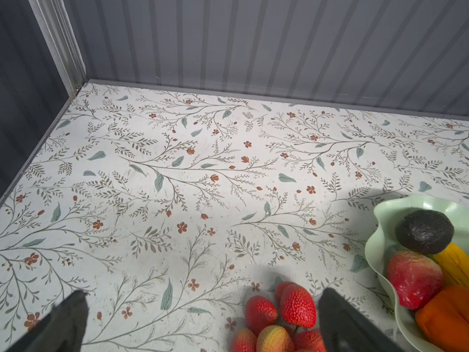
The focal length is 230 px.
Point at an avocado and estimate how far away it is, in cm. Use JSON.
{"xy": [425, 230], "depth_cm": 28.1}
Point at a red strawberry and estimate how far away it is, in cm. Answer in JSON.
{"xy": [297, 311], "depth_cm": 24.2}
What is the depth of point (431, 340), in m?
0.263
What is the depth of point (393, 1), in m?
0.439
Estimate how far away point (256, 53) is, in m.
0.534
